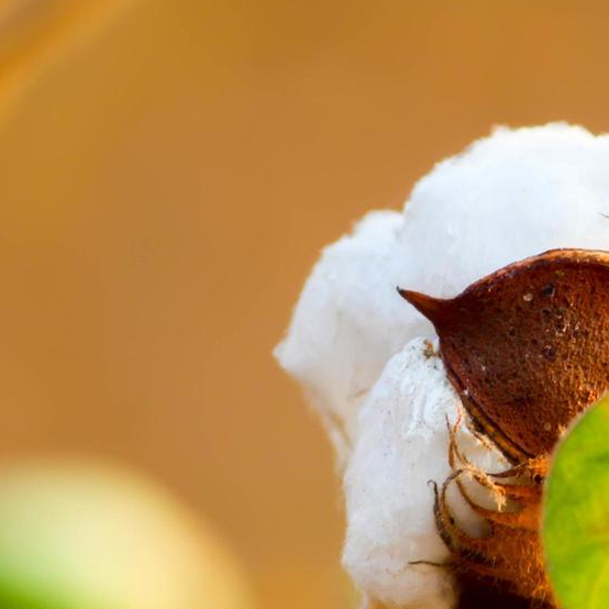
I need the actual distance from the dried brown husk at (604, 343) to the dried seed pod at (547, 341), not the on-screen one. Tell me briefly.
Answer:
About 0.6cm.
